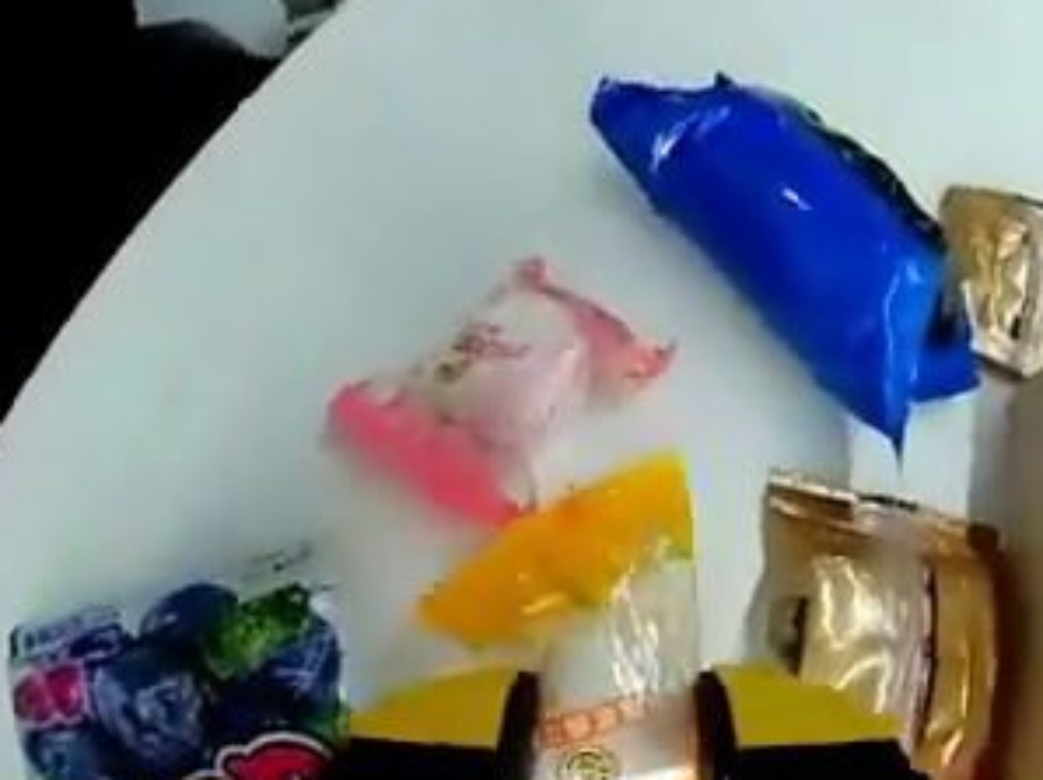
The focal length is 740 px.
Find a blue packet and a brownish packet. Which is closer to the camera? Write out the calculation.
Blue packet: pixel (789, 208), depth ≈ 16.2 cm
Brownish packet: pixel (1023, 260), depth ≈ 20.7 cm
Comparison: 16.2 < 20.7
Closer: blue packet
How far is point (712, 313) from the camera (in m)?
0.192
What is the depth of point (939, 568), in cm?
14.7
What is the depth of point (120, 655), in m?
0.114
